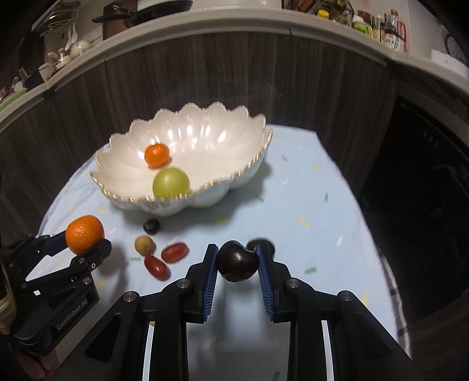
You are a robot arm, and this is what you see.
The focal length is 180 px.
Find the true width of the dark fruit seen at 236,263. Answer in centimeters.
2.6

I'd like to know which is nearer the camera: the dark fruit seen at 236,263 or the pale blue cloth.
dark fruit

